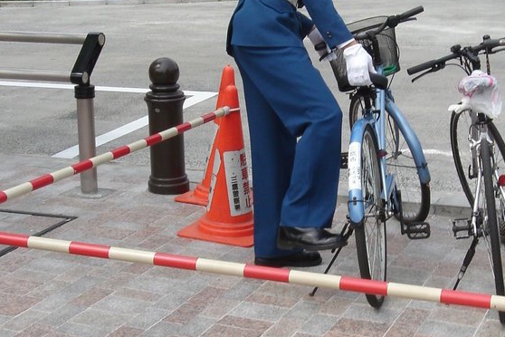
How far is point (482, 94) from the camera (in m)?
5.004
